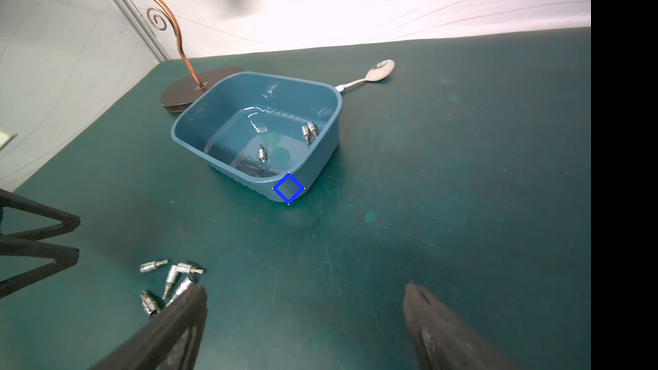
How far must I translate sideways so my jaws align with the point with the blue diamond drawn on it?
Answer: left: 0.014 metres
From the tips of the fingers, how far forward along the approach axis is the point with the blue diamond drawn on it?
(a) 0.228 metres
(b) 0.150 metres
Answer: b
